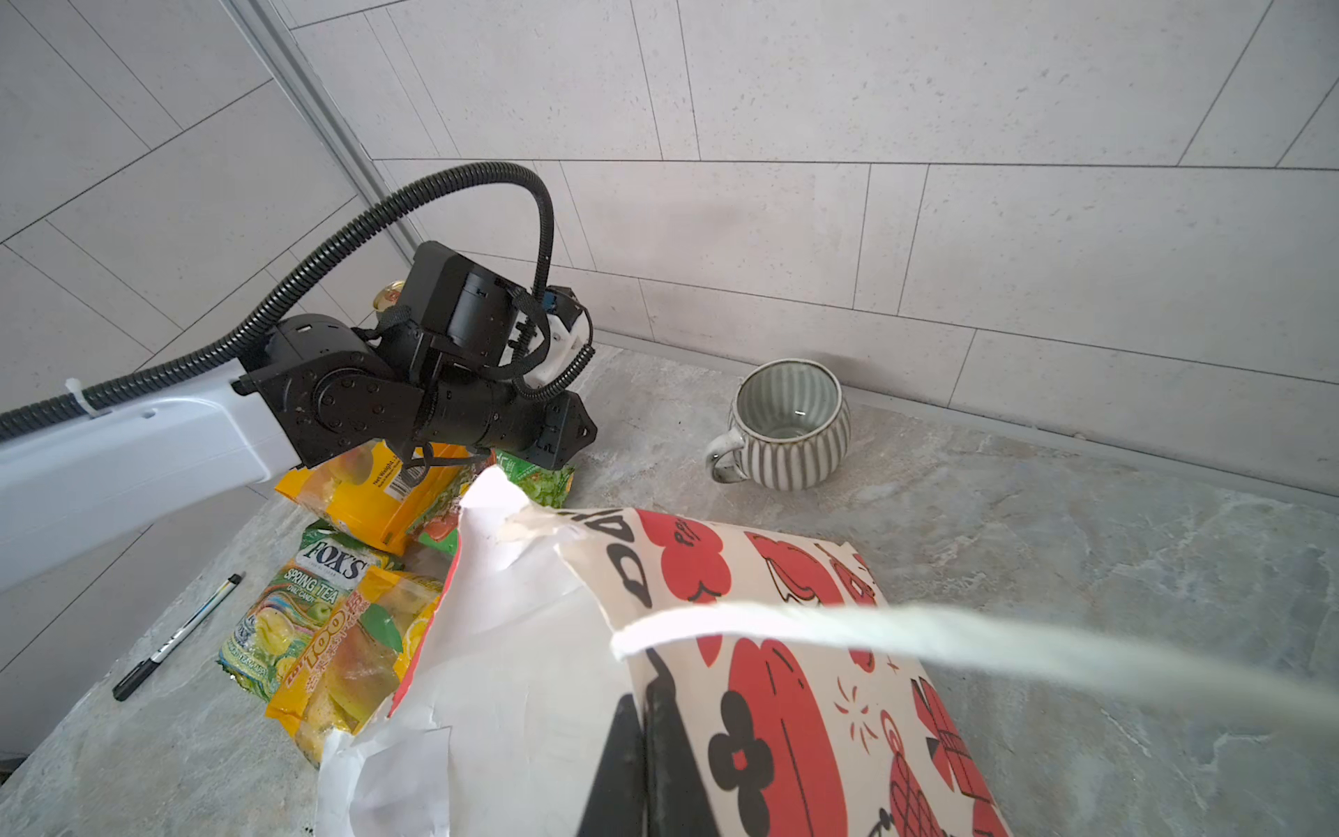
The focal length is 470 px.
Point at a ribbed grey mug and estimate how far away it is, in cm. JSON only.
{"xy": [783, 443], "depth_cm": 36.4}
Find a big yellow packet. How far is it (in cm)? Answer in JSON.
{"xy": [351, 667], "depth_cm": 36.9}
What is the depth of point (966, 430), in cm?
41.5
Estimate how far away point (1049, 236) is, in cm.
31.3
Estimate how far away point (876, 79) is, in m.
0.298
